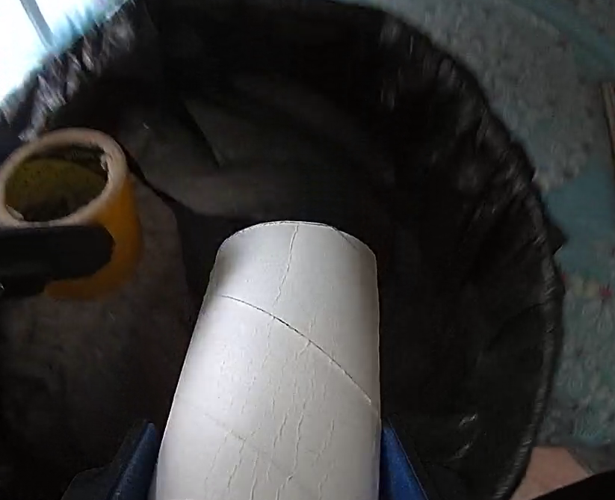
What's the z-distance of point column 540, row 149 from the camera? Tell me briefly.

I'd estimate 30.0 cm.

Looking at this photo, is point column 60, row 67 farther from the camera than point column 48, row 273? Reply YES or NO.

YES

Compute the depth of point column 455, row 7 in camera coordinates. Tell me briefly.

35.8 cm, roughly.

